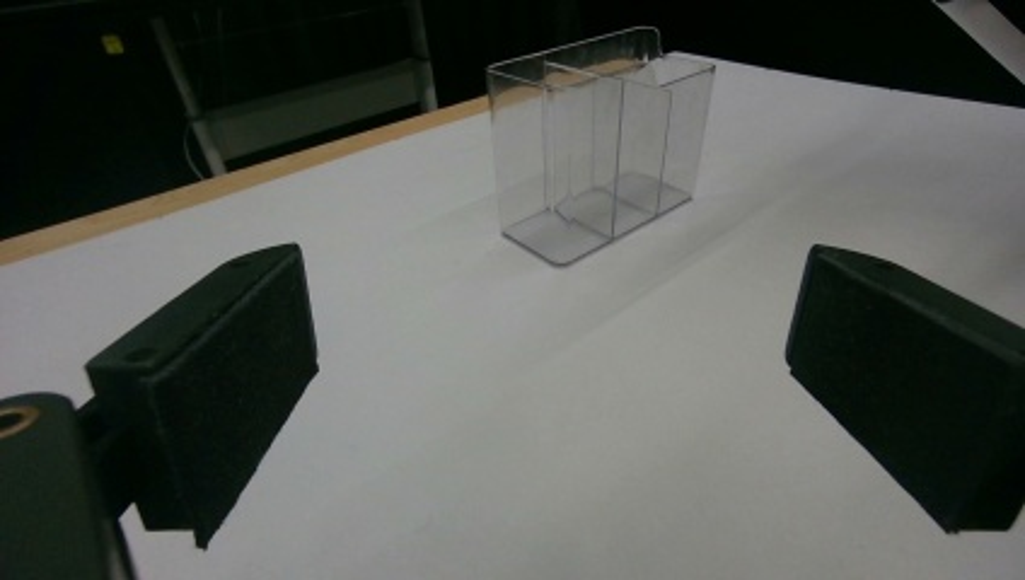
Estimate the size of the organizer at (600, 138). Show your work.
Physical size ≈ 12.6 cm
Edge pixels: (598, 37), (613, 240)
Size in the image = √((613 − 598)² + (240 − 37)²) = 204 px
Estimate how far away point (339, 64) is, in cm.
178.1
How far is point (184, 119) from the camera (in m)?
1.511
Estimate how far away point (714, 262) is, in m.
0.301
